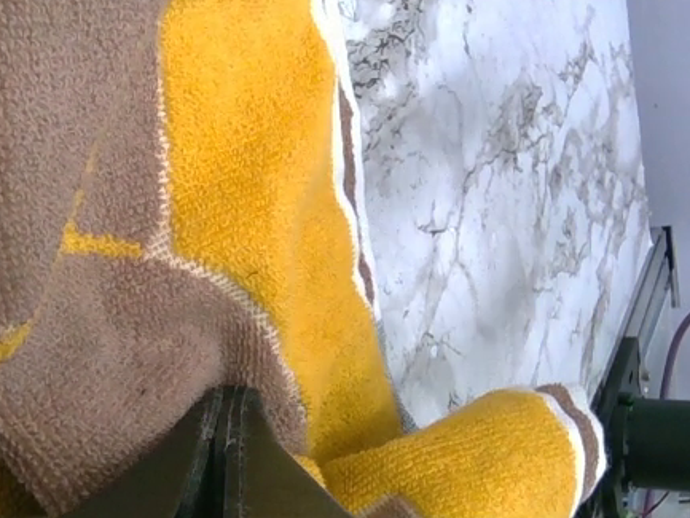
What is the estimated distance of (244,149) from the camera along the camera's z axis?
0.471ft

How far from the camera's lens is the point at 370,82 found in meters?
0.230

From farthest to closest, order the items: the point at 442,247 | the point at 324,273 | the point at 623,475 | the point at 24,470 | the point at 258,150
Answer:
the point at 623,475, the point at 442,247, the point at 324,273, the point at 258,150, the point at 24,470

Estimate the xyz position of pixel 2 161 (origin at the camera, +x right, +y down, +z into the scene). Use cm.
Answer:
(-4.8, -1.4, 9.2)

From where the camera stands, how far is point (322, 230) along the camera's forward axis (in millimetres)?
170

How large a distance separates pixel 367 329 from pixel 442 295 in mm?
92

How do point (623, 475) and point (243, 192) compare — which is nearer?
point (243, 192)

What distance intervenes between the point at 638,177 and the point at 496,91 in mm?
373

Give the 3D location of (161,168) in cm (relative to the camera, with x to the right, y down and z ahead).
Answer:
(-3.4, -1.7, 12.5)

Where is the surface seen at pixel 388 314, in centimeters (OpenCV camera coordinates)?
(1.4, 1.9, 23.1)

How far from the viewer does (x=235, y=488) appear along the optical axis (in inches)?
3.42

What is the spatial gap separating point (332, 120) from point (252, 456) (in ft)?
0.320

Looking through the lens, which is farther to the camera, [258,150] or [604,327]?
[604,327]

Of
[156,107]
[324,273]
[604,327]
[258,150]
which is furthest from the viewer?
[604,327]

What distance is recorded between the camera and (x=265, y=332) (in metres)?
0.142

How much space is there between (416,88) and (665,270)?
0.560 meters

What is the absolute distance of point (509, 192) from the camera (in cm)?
34.3

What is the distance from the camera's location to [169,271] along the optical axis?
124 millimetres

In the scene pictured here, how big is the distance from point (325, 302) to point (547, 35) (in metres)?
0.306

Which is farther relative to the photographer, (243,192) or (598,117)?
(598,117)

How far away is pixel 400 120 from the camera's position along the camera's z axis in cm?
24.7

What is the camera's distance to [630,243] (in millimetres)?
606

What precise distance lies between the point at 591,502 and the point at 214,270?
38.6cm
